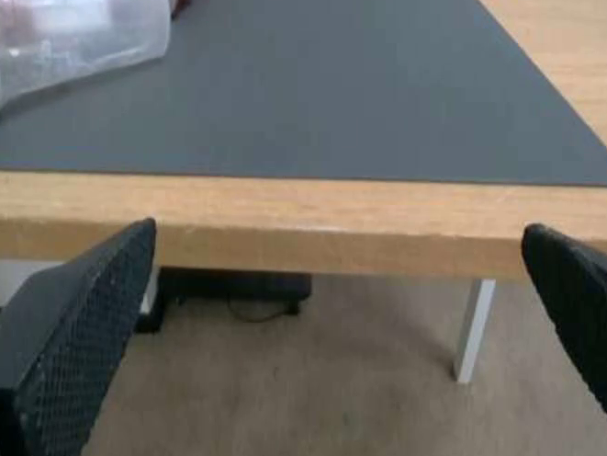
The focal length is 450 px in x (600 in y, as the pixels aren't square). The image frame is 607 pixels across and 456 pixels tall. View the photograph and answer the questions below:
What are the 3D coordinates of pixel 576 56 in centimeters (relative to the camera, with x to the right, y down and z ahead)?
(22.2, -10.4, 35.9)

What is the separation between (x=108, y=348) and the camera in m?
0.09

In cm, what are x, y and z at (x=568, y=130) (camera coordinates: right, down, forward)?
(16.2, -4.5, 27.1)

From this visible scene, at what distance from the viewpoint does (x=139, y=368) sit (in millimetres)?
1099

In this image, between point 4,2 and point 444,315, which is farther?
point 444,315

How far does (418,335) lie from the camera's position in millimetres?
1189

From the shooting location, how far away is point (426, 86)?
32.0 centimetres

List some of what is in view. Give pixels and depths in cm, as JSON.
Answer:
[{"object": "dark grey mat", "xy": [334, 74], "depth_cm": 33.9}]

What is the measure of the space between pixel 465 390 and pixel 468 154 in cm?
93.3

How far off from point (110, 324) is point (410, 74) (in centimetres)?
29.1

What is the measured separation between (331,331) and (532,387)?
49.8 cm

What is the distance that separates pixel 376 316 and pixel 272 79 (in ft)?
3.13

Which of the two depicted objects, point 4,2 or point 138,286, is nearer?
point 138,286

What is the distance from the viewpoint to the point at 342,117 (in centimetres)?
28.9

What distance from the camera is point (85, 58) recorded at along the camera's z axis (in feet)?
1.03

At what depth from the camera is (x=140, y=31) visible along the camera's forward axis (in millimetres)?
336

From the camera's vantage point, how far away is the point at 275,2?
48.8 cm

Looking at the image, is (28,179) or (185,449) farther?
(185,449)
